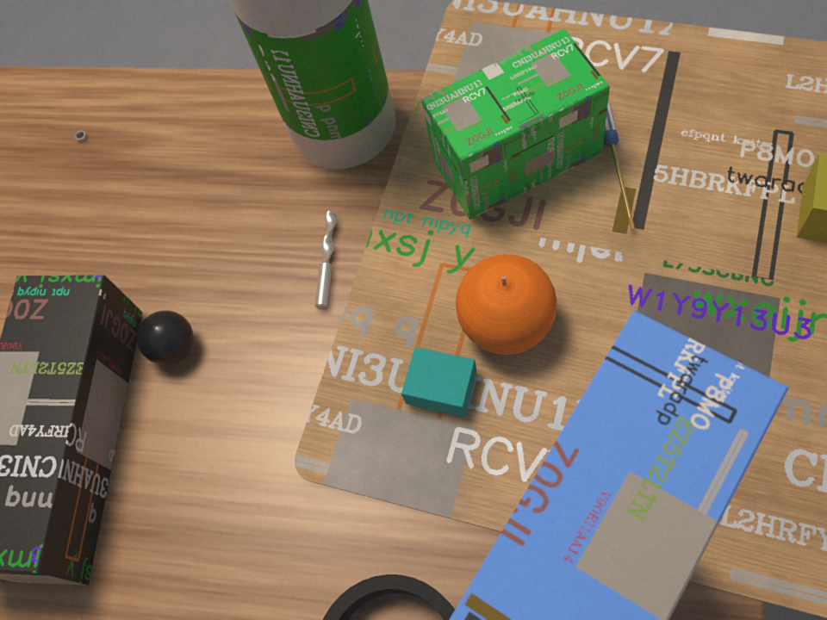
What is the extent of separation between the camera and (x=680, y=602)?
0.532 meters

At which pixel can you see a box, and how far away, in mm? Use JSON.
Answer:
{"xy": [60, 421], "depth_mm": 564}

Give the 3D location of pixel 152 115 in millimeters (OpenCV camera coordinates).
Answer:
(-223, -166, 743)

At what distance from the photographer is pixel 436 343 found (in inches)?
24.42

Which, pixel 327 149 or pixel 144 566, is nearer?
pixel 144 566

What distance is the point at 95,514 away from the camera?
592 mm

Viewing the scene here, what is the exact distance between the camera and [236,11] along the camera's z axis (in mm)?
561

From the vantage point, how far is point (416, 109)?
70.6cm

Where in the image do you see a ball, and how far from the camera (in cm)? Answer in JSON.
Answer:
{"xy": [164, 337], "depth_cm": 61.2}

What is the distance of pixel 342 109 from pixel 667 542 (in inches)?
17.41

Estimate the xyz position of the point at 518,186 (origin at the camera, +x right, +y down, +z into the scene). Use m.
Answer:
(0.078, -0.092, 0.649)

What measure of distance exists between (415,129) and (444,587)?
1.161ft

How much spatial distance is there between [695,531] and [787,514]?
1.044ft

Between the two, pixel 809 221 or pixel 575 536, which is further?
pixel 809 221

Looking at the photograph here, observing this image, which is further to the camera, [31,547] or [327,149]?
[327,149]

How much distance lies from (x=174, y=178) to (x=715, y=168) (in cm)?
42.7

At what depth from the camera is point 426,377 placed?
0.587m

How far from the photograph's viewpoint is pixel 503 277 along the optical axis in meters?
0.553

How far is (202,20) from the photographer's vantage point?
6.054ft
